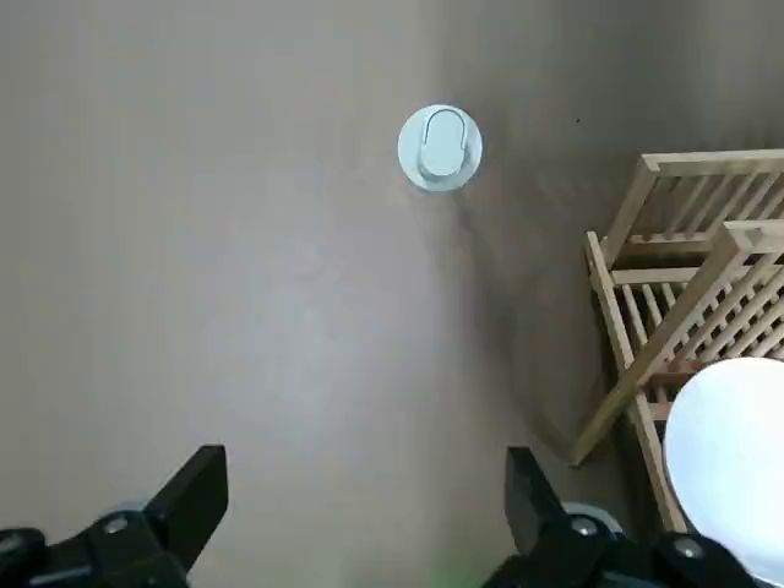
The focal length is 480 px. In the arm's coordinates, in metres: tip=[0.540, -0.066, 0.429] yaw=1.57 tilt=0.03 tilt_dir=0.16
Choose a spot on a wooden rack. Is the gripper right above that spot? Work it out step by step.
Wooden rack: pixel (703, 303)
Going straight down, the gripper lands at: (391, 286)
Gap right in the picture: about 0.225 m
Gap up in the picture: about 0.018 m, after correcting for the viewing angle (in raw pixels, the point is below the landing spot)
Picture right, in the arm's axes = (cos(yaw), sin(yaw)) = (cos(1.57), sin(1.57)) = (0.001, 1.000)
Picture up, in the arm's axes = (-sin(yaw), cos(yaw)) = (-1.000, 0.001)
Move = gap right * picture right + gap up * picture up = 0.225 * (0.001, 1.000) + 0.018 * (-1.000, 0.001) = (-0.018, 0.225) m
Target = tip + move = (0.540, -0.066) + (-0.018, 0.225) = (0.522, 0.159) m
Distance to move = sqrt((-0.018)^2 + 0.225^2) = 0.226 m
Lined up (within 0.02 m)? 0.226 >= 0.02, so no
